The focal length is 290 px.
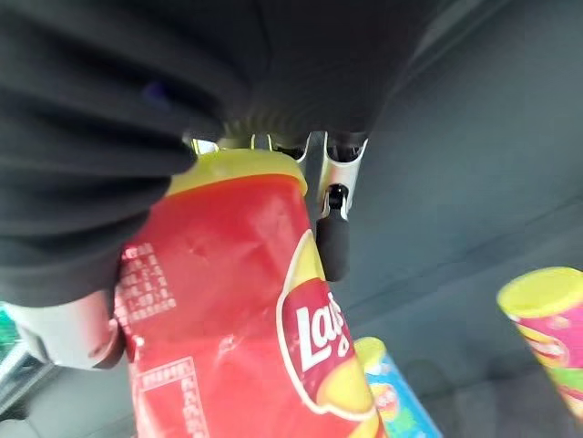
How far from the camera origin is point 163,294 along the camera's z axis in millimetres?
81

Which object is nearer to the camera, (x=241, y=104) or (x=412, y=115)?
(x=241, y=104)

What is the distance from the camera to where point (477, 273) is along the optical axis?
0.439 metres

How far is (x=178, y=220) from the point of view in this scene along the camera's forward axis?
84 millimetres

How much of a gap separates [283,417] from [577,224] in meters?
0.486

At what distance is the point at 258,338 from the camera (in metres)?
0.082

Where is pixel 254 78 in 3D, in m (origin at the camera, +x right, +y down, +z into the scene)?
(-0.005, -0.032, 0.061)

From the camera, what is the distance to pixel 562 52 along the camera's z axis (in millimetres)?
331

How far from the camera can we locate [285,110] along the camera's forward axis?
0.074 meters

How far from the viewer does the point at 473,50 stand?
0.370 metres

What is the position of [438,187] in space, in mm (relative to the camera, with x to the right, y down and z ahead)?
(242, -68, 433)

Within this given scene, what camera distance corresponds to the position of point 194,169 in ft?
0.283

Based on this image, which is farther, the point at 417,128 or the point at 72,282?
the point at 417,128

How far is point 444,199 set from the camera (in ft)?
1.422

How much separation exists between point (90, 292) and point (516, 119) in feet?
1.610

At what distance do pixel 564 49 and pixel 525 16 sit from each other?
6.0 centimetres

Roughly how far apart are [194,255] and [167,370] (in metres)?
0.031

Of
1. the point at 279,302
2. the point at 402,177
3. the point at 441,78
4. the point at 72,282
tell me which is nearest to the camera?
the point at 72,282

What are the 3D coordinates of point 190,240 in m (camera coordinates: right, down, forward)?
(-0.025, 0.002, 0.084)

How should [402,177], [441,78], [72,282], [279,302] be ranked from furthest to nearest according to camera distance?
[402,177] > [441,78] > [279,302] > [72,282]

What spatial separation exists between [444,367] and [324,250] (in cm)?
49.8

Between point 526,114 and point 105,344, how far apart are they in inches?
19.56

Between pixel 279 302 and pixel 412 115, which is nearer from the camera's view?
pixel 279 302
